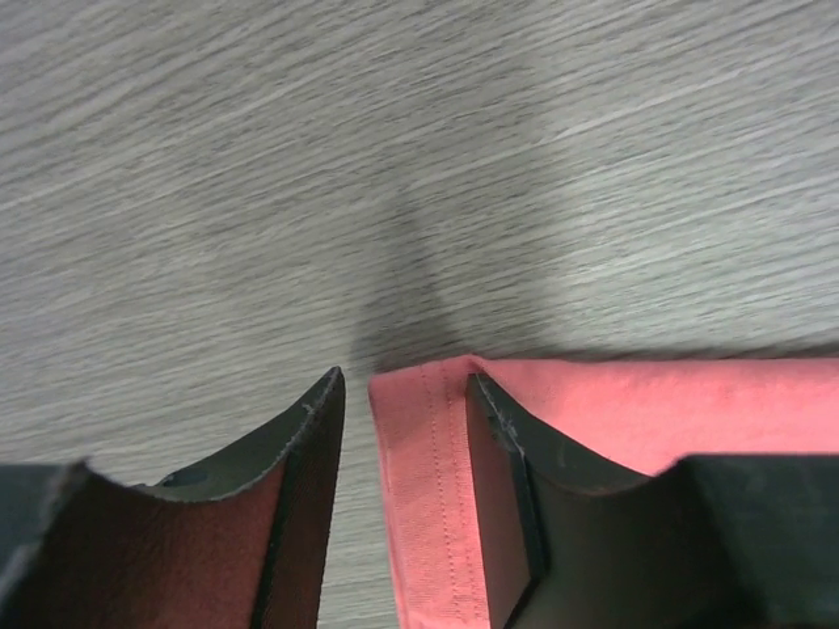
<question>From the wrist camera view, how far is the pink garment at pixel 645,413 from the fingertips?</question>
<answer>6.6 cm</answer>
